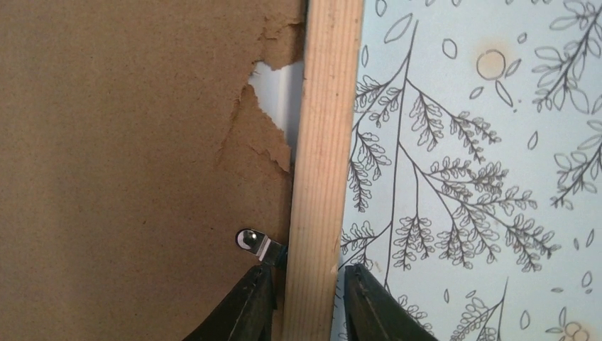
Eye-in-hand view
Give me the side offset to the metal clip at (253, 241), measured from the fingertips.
left by 0.7 inches
